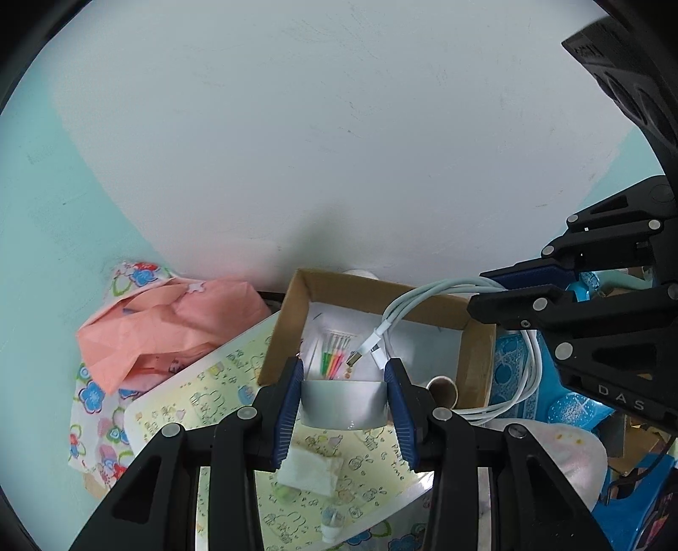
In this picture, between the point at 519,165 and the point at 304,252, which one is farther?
the point at 304,252

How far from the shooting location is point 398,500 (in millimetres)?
296

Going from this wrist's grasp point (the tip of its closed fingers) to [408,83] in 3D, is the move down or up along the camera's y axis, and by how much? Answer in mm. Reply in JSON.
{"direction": "up", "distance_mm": 216}

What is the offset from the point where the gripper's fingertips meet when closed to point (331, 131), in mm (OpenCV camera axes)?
(-9, -197, 101)

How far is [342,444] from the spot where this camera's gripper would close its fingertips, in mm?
294

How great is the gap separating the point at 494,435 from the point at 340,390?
62mm

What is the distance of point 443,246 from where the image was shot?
0.371 metres

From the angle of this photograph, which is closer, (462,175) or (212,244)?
(462,175)

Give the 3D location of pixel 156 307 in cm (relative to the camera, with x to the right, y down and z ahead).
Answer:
(-30.8, 2.9, 36.0)

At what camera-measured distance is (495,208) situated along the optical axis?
27.9 centimetres

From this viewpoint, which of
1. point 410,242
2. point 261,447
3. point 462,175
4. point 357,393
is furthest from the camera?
point 410,242

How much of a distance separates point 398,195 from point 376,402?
0.264 metres

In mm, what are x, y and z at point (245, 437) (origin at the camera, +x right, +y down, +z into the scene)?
(-29, 44, 66)

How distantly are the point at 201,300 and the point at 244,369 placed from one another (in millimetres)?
160

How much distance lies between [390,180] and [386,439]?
0.361 metres

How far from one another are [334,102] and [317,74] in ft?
0.114

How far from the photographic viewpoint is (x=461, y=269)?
0.407 meters

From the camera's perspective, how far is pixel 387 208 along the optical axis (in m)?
0.325

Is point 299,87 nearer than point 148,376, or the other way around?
point 299,87

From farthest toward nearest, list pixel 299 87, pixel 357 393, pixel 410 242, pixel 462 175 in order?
pixel 410 242
pixel 462 175
pixel 299 87
pixel 357 393

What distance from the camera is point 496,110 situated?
0.170m

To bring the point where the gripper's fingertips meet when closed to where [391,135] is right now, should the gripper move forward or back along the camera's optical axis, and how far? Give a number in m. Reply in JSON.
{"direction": "forward", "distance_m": 0.095}

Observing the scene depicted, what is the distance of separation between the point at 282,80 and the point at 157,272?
0.477 m

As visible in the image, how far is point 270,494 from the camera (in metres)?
0.303

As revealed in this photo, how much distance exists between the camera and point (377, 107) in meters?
0.199

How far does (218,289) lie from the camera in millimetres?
471

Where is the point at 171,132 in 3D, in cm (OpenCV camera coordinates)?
(-20.2, -18.9, 22.1)
